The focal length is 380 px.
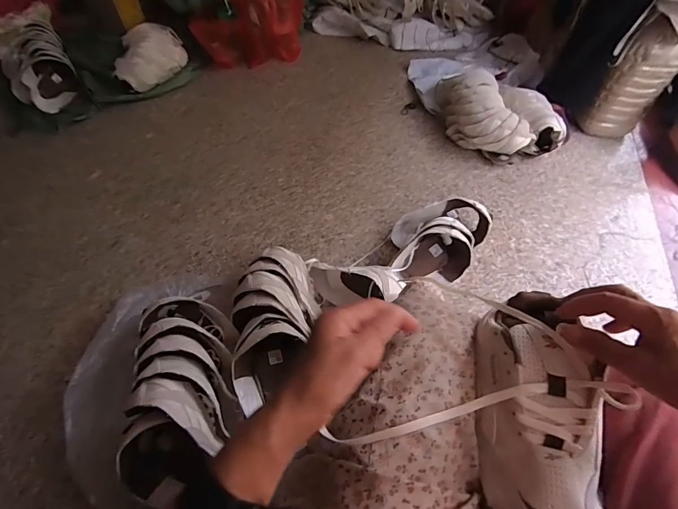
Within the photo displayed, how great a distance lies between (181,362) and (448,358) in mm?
517

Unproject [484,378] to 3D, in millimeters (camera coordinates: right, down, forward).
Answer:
(147, 125, 387)

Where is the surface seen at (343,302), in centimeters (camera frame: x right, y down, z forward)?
(1.1, 11.3, 90.5)

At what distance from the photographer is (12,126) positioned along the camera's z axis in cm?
136.4

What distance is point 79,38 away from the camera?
5.321 ft

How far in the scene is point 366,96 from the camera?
1.489 m

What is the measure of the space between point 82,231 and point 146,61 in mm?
694

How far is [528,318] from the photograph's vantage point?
39.2cm

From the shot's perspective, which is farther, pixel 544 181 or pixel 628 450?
pixel 544 181

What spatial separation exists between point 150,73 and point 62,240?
0.696 m

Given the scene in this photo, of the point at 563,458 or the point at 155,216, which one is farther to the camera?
the point at 155,216

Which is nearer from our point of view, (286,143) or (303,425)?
(303,425)

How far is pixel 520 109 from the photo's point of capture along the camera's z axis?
46.05 inches

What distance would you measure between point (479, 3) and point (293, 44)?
0.776 metres

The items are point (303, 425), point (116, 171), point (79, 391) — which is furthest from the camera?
point (116, 171)

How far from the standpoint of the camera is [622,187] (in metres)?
1.138

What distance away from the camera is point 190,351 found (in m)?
0.715

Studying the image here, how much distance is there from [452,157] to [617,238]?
0.499 m

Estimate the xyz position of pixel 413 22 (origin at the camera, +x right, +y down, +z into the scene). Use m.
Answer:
(0.307, -0.959, 1.580)

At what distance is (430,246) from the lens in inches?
37.45

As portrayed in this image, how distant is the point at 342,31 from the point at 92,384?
5.133 feet

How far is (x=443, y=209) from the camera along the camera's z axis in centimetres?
96.0

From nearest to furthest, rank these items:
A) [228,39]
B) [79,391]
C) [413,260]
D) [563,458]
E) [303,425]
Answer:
[303,425]
[563,458]
[79,391]
[413,260]
[228,39]
